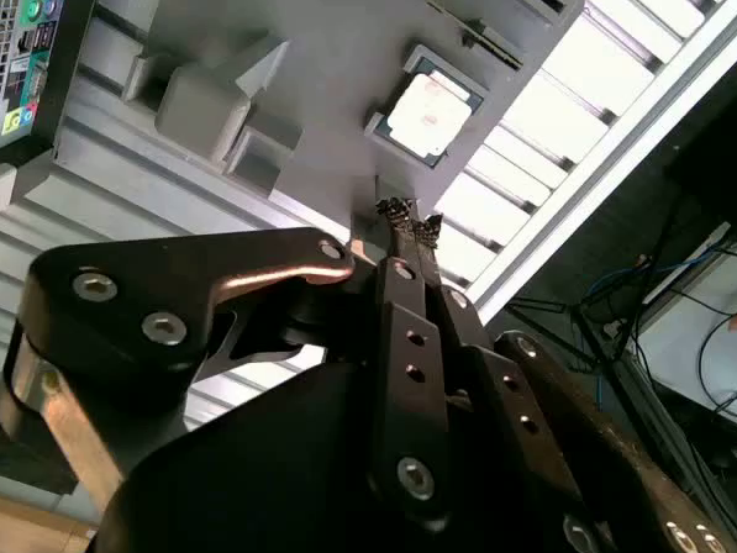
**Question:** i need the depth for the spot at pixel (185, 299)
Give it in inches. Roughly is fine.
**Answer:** 3

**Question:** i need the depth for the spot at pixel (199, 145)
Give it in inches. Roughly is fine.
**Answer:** 8

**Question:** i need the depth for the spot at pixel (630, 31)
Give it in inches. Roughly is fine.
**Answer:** 12

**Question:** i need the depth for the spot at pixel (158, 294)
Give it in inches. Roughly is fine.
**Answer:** 3

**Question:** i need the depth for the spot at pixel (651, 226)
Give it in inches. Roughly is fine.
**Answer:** 52

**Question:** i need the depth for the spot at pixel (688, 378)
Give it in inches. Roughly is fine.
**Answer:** 56

